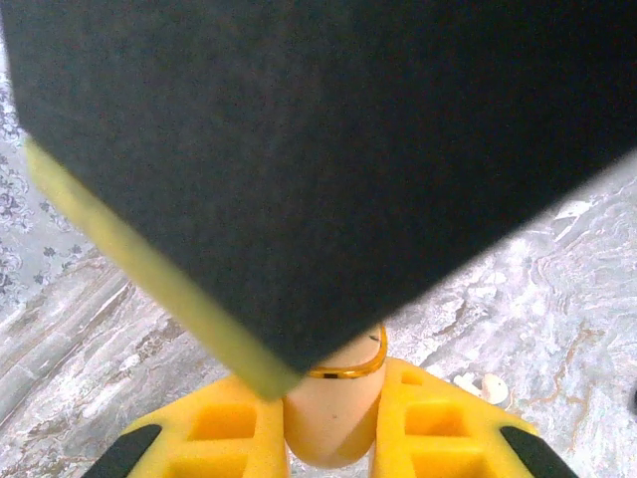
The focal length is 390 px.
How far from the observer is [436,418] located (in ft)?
0.22

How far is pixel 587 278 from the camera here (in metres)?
0.29

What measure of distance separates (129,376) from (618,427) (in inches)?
13.05

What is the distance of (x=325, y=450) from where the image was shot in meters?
0.07

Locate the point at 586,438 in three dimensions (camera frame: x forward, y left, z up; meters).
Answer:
(0.209, -0.143, -0.108)

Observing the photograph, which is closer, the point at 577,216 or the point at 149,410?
the point at 149,410

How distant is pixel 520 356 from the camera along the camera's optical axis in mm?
253

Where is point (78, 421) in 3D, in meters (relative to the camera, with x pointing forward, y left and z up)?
(0.290, 0.184, -0.137)

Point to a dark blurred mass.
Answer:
(319, 148)

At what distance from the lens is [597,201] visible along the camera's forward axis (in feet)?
1.13

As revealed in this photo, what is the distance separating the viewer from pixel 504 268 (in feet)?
1.02

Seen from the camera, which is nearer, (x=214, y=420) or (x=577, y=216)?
(x=214, y=420)

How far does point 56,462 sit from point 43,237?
0.28 meters

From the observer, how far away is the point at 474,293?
298 mm

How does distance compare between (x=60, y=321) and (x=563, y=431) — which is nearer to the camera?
(x=563, y=431)

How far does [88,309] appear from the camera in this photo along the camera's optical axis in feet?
1.27

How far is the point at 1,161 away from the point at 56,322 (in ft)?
0.60

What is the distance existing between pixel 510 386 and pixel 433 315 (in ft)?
0.23
